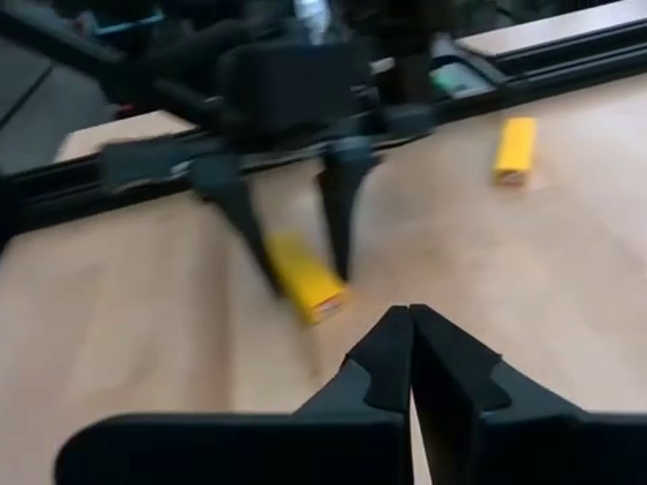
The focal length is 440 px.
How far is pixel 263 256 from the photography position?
251mm

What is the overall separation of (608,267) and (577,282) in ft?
0.071

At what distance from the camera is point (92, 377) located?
0.839 feet

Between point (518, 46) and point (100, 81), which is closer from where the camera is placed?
point (100, 81)

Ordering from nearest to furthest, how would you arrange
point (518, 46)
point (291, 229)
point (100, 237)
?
point (291, 229)
point (100, 237)
point (518, 46)

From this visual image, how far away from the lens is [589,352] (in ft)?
0.654

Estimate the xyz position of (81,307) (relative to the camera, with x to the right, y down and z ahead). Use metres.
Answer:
(-0.157, 0.043, 0.301)

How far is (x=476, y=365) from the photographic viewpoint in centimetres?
6.9

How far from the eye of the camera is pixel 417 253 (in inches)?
10.71

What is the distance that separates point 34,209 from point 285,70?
0.299 metres

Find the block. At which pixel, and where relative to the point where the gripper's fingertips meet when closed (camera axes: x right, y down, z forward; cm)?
[302, 275], offset (-3.4, 0.0, 15.2)

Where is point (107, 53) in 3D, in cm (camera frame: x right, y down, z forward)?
(-14.6, -12.9, 31.3)

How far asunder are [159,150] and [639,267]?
0.262m

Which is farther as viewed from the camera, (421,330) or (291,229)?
(291,229)

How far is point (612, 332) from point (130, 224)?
34.1cm

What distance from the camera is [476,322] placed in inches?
8.91

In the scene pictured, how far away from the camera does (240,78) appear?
0.189 metres

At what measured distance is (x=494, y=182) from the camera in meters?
0.307
